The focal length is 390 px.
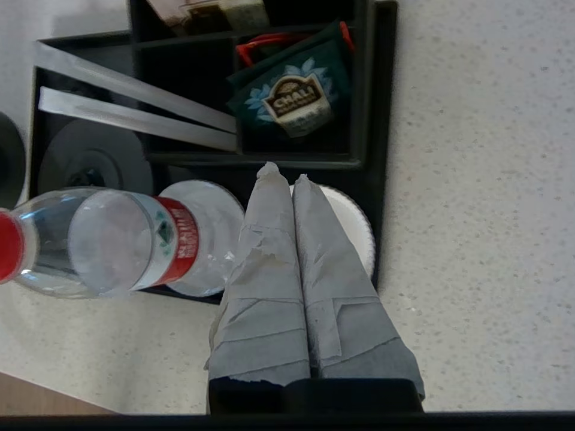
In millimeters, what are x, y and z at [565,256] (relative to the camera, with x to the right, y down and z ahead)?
(184, 27, 270)

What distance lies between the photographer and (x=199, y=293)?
1.038ft

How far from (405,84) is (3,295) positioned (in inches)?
17.39

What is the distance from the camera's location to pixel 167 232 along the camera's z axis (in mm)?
251

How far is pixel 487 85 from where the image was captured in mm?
280

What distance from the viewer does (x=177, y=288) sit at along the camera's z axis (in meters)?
0.32

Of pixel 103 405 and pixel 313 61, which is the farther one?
pixel 103 405

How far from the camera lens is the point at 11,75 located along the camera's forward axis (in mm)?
389

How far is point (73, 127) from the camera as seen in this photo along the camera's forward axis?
0.38 metres

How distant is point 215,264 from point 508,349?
22.0 cm

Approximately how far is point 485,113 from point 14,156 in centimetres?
45.1

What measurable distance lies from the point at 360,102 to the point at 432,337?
0.582 ft

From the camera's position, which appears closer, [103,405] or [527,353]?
[527,353]

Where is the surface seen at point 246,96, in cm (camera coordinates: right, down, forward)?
(-2.8, -8.0, 25.6)

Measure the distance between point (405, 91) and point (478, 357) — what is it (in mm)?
200

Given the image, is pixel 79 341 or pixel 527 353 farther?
pixel 79 341

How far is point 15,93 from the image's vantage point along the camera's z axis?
0.39 m

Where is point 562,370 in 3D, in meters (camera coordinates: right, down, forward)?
(0.183, 0.104, 0.270)

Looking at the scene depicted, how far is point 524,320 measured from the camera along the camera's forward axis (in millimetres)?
276

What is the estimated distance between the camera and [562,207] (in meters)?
0.27

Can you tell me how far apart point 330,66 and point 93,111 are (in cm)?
16.9
